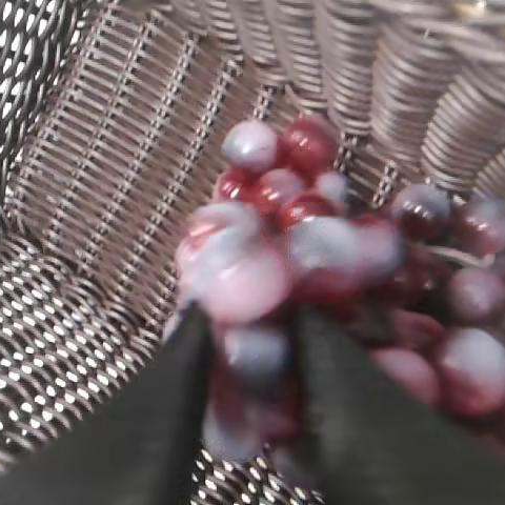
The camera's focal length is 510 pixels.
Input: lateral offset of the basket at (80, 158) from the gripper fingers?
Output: 9.2 centimetres to the left to line up with the basket at (80, 158).
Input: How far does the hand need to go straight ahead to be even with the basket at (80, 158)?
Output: About 17.5 centimetres along the axis.
